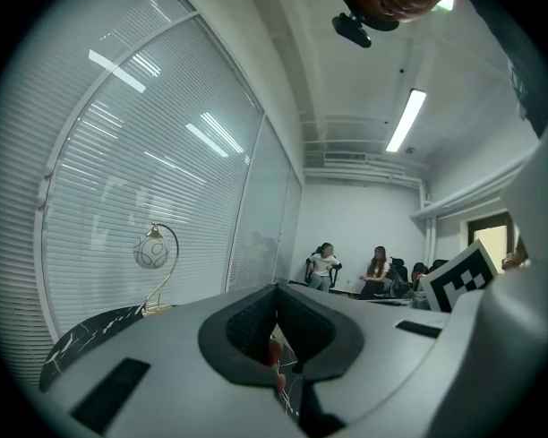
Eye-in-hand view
Checking: how far is the spot at pixel column 310, row 105 from my camera right now?
A. 2.03 m
B. 1.00 m
C. 8.40 m
D. 4.13 m
A
Let me know the depth of the spot at pixel column 319, row 91.
A. 0.34 m
B. 1.57 m
C. 0.94 m
D. 0.57 m
B
What depth does the camera see the spot at pixel column 401, row 218 at?
A. 0.80 m
B. 2.37 m
C. 1.38 m
D. 4.08 m
B
In this photo, does the spot at pixel column 330, row 194 lie less than 2 m from the point the shot was taken from?
A. No
B. Yes
A
Less than 0.58 m between the lens and the spot at pixel column 261, row 166?
A. Yes
B. No
B
